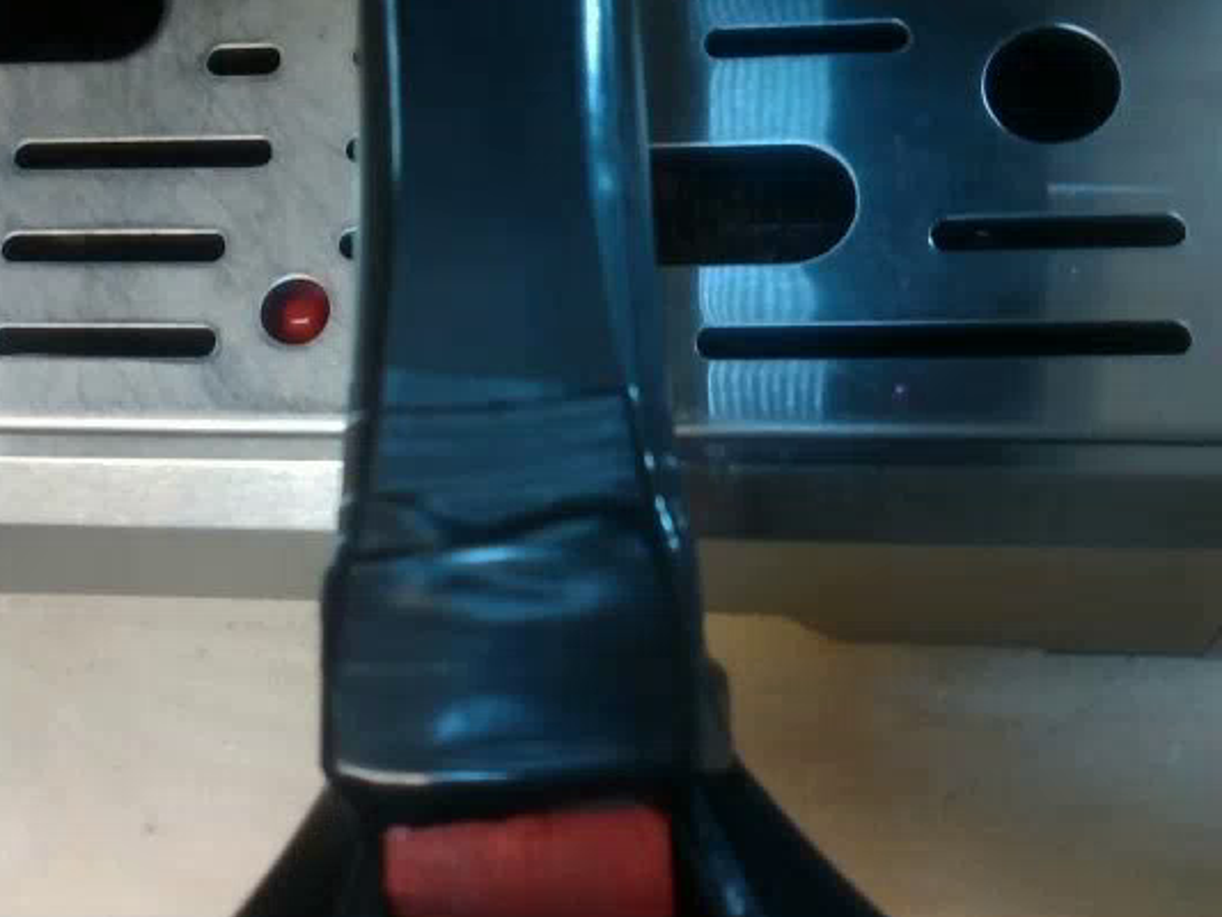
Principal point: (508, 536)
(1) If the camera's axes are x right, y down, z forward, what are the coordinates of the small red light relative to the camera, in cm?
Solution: (-3.3, -3.6, 21.6)
